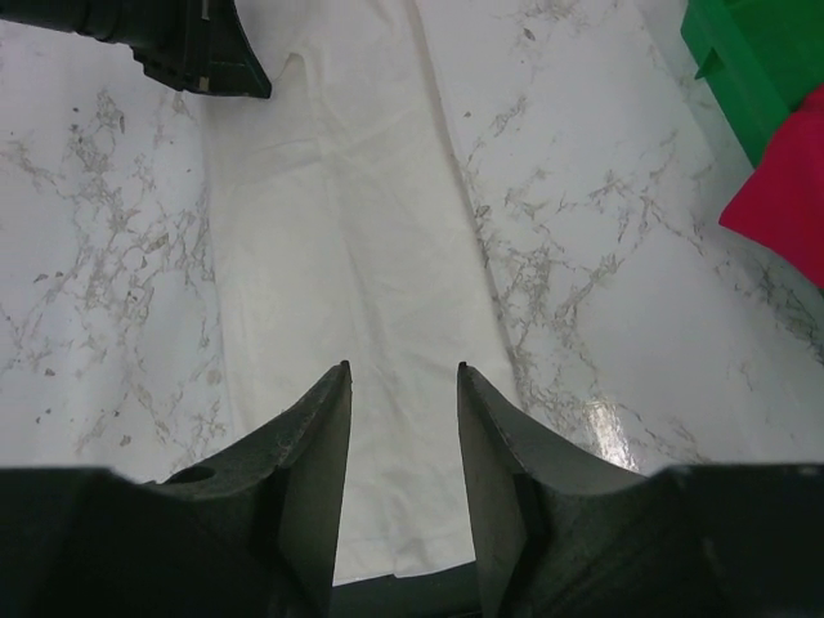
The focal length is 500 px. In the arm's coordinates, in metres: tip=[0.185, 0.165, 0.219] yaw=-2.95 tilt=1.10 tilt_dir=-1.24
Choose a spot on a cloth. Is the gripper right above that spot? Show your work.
Cloth: at (348, 254)
Going straight down, the gripper lands at: (487, 403)
Offset right in the picture ≈ -0.101 m
Offset up in the picture ≈ 0.115 m
Picture right, in the arm's axes = (cos(yaw), sin(yaw)) = (cos(-2.95), sin(-2.95)) = (-0.982, -0.190)
Picture up, in the arm's axes = (-sin(yaw), cos(yaw)) = (0.190, -0.982)
Move = offset right * picture right + offset up * picture up = -0.101 * (-0.982, -0.190) + 0.115 * (0.190, -0.982) = (0.121, -0.094) m
New position = tip + move = (0.185, 0.165) + (0.121, -0.094) = (0.306, 0.071) m
Distance to move = sqrt(0.121^2 + (-0.094)^2) = 0.153 m
Lined up (within 0.02 m)? 0.153 >= 0.02, so no
